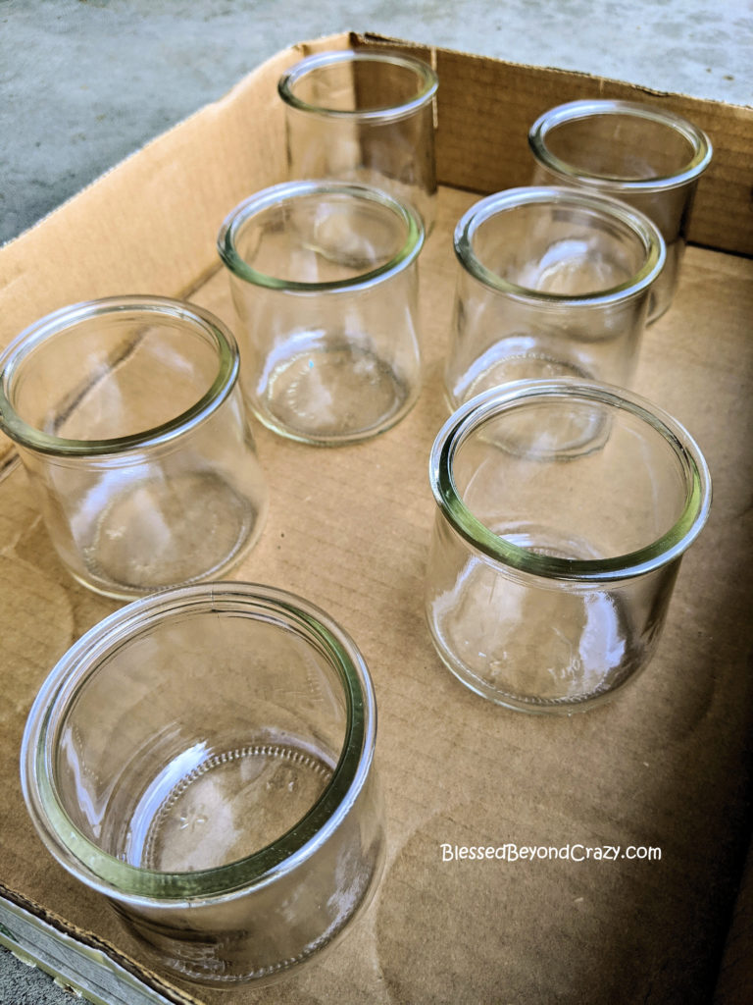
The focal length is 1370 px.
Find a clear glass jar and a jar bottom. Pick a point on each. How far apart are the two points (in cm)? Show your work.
Clear glass jar: pixel (214, 778), depth ~ 34.6 cm
Jar bottom: pixel (535, 636), depth ~ 35.9 cm
Gap across the image ~ 9.0 cm
Depth gap = 35.9 - 34.6 = 1.3 cm
Straight-line distance = sqrt(gap across the image**2 + depth gap**2) = sqrt(9.0**2 + 1.3**2) = 9.1 cm
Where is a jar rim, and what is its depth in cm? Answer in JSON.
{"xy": [255, 862], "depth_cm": 27.6}
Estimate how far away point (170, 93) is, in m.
0.474
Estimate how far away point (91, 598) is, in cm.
38.2
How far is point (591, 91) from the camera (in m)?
0.463
